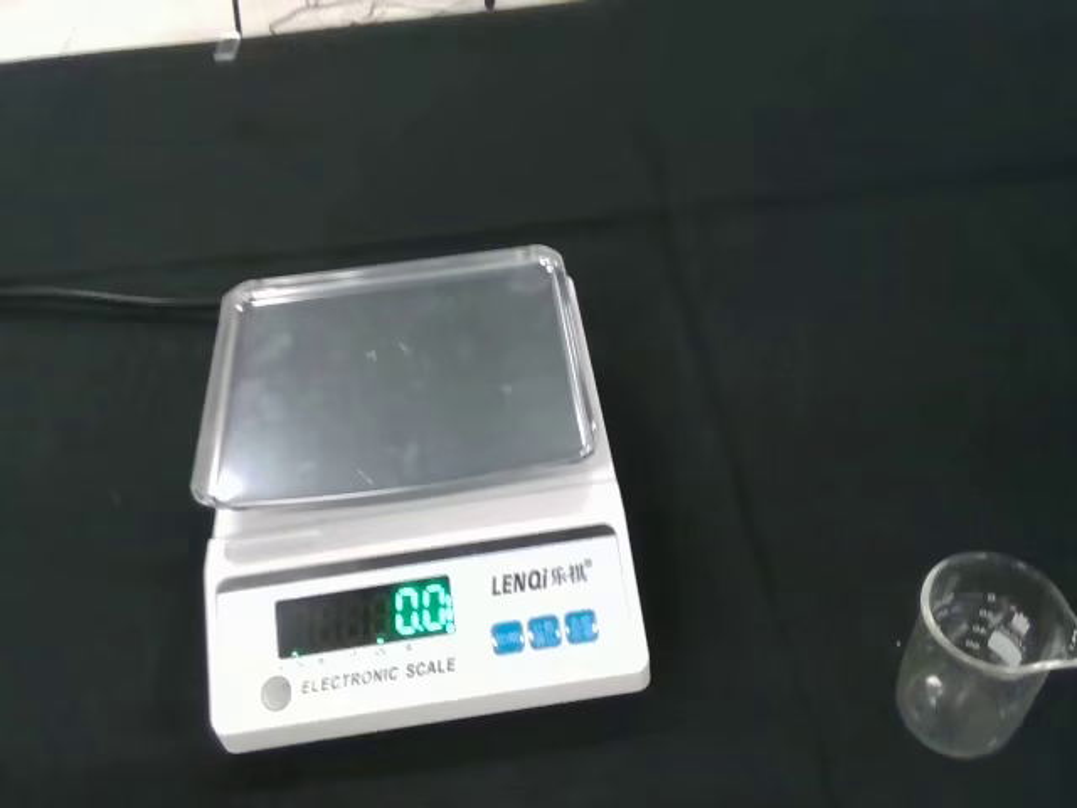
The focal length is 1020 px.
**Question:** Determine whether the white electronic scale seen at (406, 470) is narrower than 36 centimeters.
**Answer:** yes

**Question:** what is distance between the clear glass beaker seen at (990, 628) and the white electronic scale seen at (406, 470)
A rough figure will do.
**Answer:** approximately 26 centimeters

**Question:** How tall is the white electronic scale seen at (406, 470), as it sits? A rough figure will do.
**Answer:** approximately 7 centimeters

